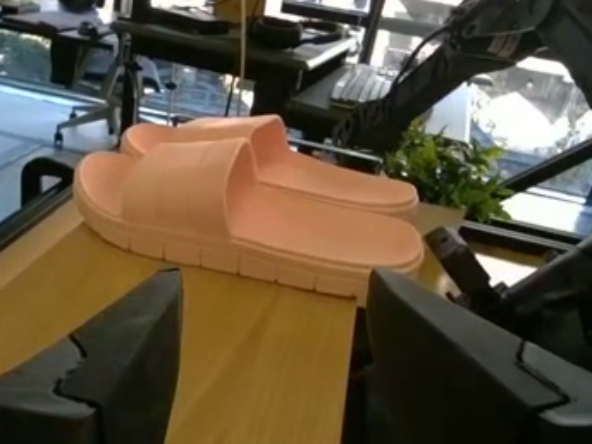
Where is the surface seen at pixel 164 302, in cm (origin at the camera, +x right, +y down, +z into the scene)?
(-2.1, 1.2, 8.6)

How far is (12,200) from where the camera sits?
2.080m

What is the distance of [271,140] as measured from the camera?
45.8cm

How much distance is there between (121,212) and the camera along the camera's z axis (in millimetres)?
351

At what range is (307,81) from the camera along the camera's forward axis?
117.2cm

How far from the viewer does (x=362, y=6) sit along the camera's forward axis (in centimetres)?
279.9

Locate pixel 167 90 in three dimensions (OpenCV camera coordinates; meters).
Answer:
(-0.622, -0.634, 2.604)

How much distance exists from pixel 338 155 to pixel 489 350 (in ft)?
2.477

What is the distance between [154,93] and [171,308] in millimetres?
2733

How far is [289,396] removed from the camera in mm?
265

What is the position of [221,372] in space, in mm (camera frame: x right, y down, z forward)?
(-37, 72, 269)

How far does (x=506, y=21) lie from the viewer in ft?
1.696

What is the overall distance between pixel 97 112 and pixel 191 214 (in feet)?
9.179

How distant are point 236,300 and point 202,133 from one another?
0.501ft

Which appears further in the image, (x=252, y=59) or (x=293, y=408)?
(x=252, y=59)

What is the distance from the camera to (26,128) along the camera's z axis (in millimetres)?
2709

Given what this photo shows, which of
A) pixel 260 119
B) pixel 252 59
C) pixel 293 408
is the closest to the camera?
pixel 293 408

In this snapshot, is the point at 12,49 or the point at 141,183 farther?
the point at 12,49

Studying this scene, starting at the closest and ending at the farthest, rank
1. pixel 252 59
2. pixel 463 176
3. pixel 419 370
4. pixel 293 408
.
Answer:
pixel 419 370 < pixel 293 408 < pixel 463 176 < pixel 252 59

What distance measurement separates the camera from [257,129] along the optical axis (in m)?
0.429

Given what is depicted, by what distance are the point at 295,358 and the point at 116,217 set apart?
0.490 feet

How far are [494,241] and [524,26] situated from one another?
15.82 inches

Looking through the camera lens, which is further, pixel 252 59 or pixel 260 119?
pixel 252 59
